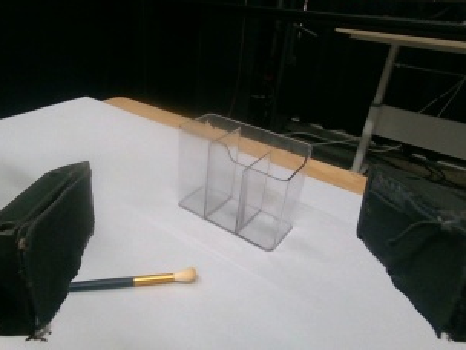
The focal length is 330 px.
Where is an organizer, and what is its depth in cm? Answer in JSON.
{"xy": [236, 189], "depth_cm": 33.6}
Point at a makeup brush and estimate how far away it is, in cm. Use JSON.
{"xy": [184, 277], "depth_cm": 29.5}
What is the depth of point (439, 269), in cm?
6.6
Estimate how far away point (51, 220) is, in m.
0.072
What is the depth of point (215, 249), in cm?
34.0
